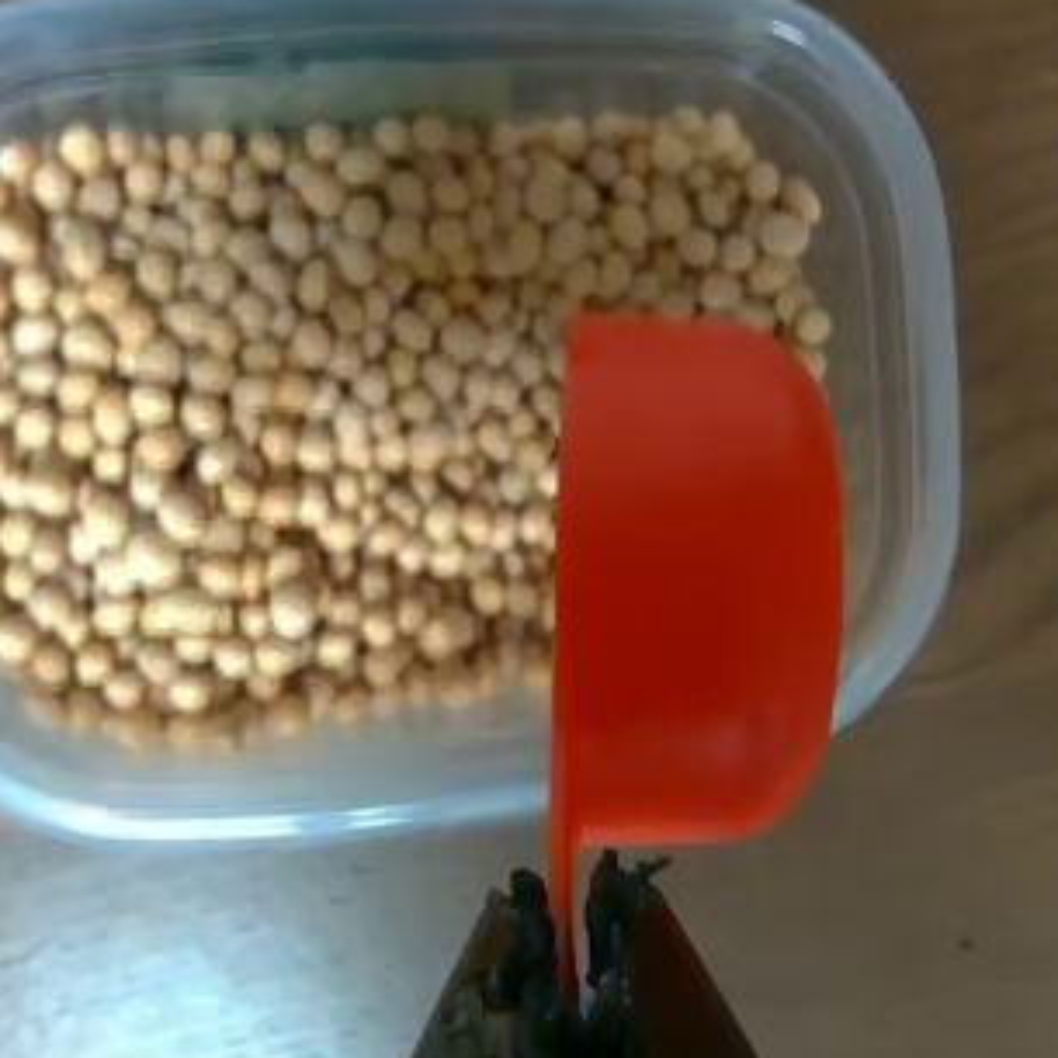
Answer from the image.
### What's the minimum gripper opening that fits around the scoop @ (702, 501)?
Approximately 0.026 m.

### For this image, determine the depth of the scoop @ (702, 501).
Approximately 0.098 m.

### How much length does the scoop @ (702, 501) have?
Approximately 0.049 m.

